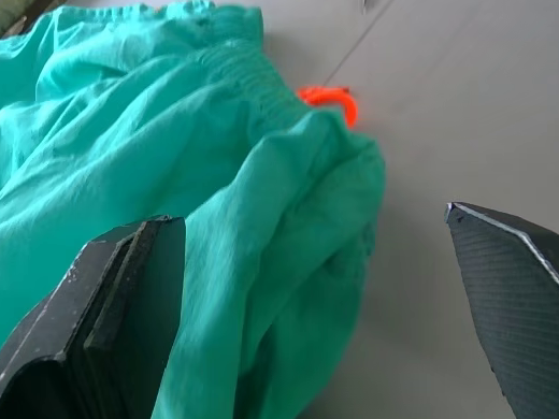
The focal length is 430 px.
From the lens, pixel (213, 132) is about 13.7 cm away.
Pixel (186, 320) appears at a camera distance of 9.8 cm.
The estimated distance from pixel (186, 320) to pixel (241, 24) is 14.5 cm.
The estimated depth of pixel (66, 225) from the camera is 12.0 cm.
Pixel (241, 24) is more remote from the camera than pixel (65, 175) by 5.4 cm.
Comparing pixel (274, 403) with pixel (40, 308), the object at greater depth is pixel (274, 403).
A straight line from pixel (40, 308) to pixel (66, 225) would be 6.4 cm long.
